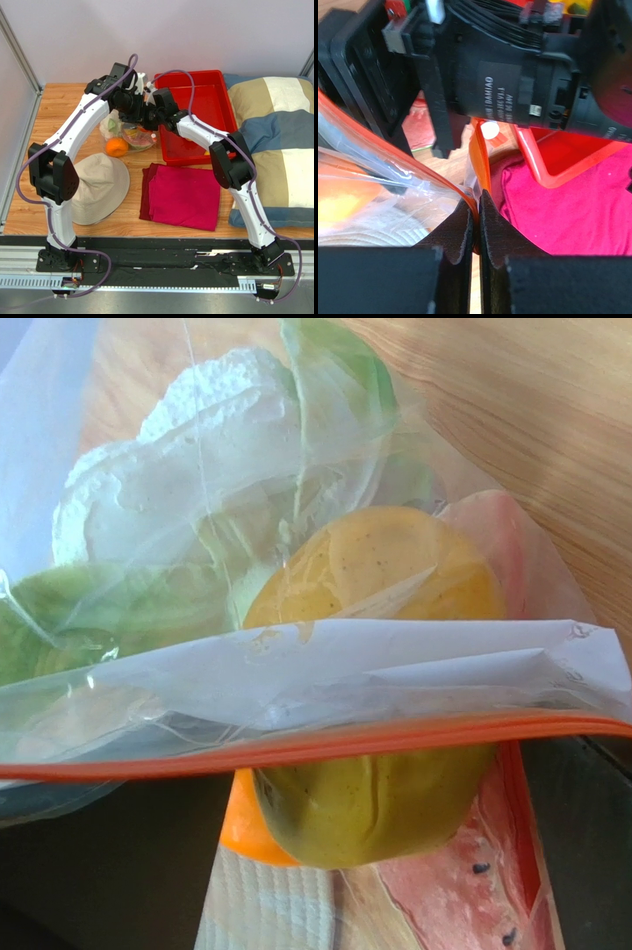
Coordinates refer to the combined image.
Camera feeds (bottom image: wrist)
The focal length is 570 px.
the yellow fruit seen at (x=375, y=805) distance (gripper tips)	3.7 centimeters
